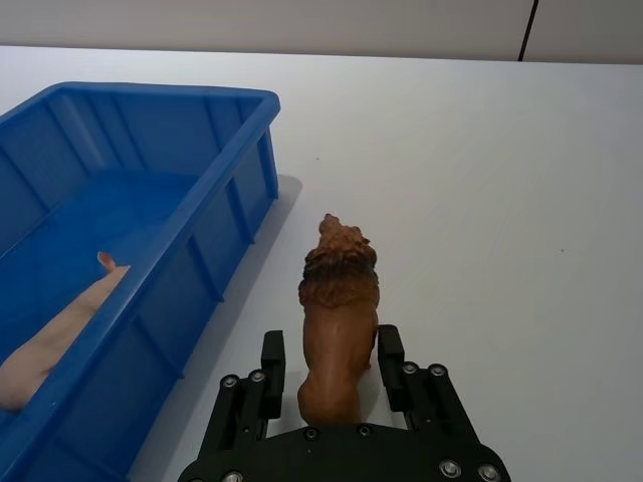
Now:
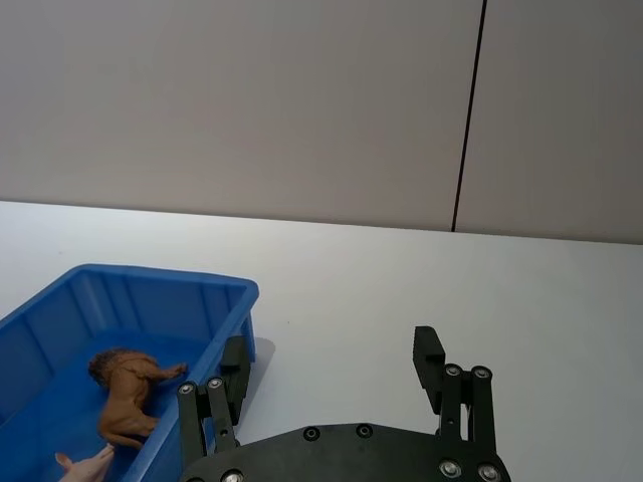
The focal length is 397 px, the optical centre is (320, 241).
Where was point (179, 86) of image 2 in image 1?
out of view
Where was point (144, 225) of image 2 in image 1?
[145, 64]
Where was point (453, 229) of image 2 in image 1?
[521, 58]
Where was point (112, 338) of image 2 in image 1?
[112, 178]
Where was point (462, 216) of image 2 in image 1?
[534, 42]
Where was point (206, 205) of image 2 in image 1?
[215, 39]
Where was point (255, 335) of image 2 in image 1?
[278, 173]
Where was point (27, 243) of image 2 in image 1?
[15, 87]
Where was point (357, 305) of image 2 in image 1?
[400, 140]
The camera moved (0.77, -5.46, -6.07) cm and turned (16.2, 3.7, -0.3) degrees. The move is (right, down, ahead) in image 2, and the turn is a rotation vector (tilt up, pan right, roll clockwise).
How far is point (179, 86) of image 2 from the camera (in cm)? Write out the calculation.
Same point in image 1: out of view, so can't triangulate
Depth by eye ≈ 51.3 cm
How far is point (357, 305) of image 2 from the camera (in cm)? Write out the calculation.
Same point in image 1: (400, 140)
Lens distortion: small
Without the rotation = (400, 140) rotated by (-16.2, -3.7, 0.3) degrees = (372, 255)
Disparity in y = 255 - 305 = -50 px
Pixels from centre = 255 - 241 = 14 px
Depth = (focal length × move down - pixels from centre × move ahead) / disparity = (397 × (-5.46) - 14 × (-6.07)) / (-50) = (-2167.62 - (-84.98)) / (-50) = -2082.64 / (-50) = 41.7 cm
